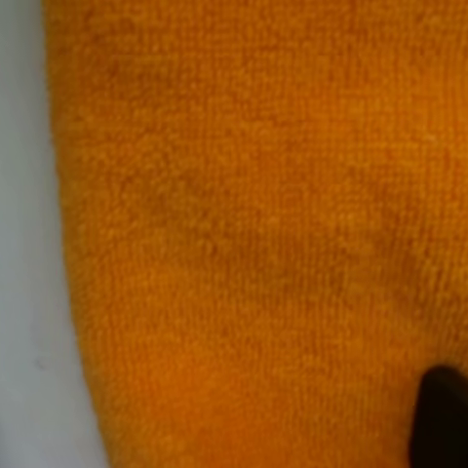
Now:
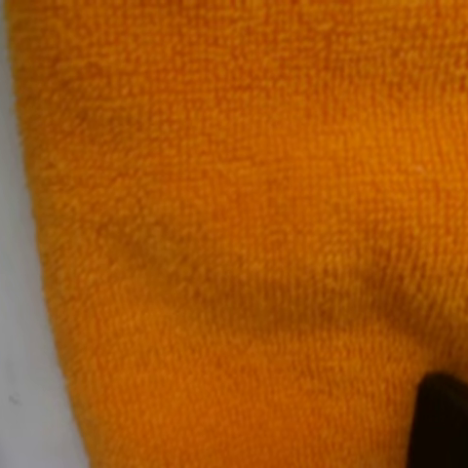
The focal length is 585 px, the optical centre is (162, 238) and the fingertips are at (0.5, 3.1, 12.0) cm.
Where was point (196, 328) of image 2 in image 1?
[208, 291]
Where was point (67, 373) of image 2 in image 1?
[79, 329]
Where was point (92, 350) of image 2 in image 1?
[105, 307]
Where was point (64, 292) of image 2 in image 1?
[83, 246]
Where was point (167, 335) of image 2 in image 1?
[178, 298]
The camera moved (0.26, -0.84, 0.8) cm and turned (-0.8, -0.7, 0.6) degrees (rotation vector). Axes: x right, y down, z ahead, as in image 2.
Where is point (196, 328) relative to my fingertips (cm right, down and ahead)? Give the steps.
Same point in image 1: (208, 291)
Lens distortion: small
Without the rotation = (208, 291) rotated by (0.8, 0.7, -0.6) degrees = (216, 282)
Shift in y = 282 - 328 = -46 px
Pixels from centre = 282 - 238 = 44 px
Depth = (focal length * move down - pixels from centre * move ahead) / shift = (585 * (-0.84) - 44 * 0.8) / (-46) = (-491.4 - 35.2) / (-46) = -526.6 / (-46) = 11.4 cm
Right of the camera = (x - centre x) * depth / focal length = (196 - 162) * 11.4 / 585 = 0.7 cm
Down from the camera = (y - centre y) * depth / focal length = (328 - 238) * 11.4 / 585 = 1.8 cm
From the fingertips = (right, down, depth) - fingertips = (0.7, 1.8, 11.4) - (0.5, 3.1, 12.0) = (0.2, -1.3, -0.6) cm
Would the fingertips close on that exact spot? maybe
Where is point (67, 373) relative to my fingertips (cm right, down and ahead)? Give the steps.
Same point in image 1: (79, 329)
Lens distortion: small
Without the rotation = (79, 329) rotated by (0.8, 0.7, -0.6) degrees = (87, 321)
Shift in y = 321 - 373 = -52 px
Pixels from centre = 321 - 238 = 83 px
Depth = (focal length * move down - pixels from centre * move ahead) / shift = (585 * (-0.84) - 83 * 0.8) / (-52) = (-491.4 - 66.4) / (-52) = -557.8 / (-52) = 10.7 cm
Right of the camera = (x - centre x) * depth / focal length = (67 - 162) * 10.7 / 585 = -1.7 cm
Down from the camera = (y - centre y) * depth / focal length = (373 - 238) * 10.7 / 585 = 2.5 cm
From the fingertips = (right, down, depth) - fingertips = (-1.7, 2.5, 10.7) - (0.5, 3.1, 12.0) = (-2.2, -0.6, -1.3) cm
Would the fingertips close on that exact spot? maybe
